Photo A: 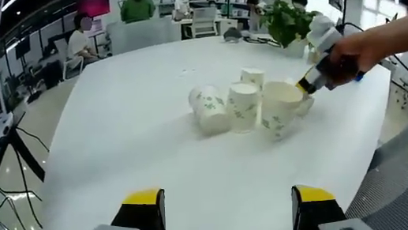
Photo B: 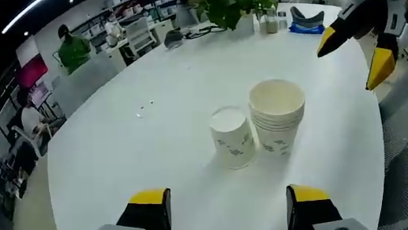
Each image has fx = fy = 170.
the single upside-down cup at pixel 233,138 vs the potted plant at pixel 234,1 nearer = the single upside-down cup
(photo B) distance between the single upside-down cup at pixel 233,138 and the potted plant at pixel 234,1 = 633 mm
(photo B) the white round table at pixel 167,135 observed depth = 363 mm
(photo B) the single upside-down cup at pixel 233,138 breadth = 56 mm
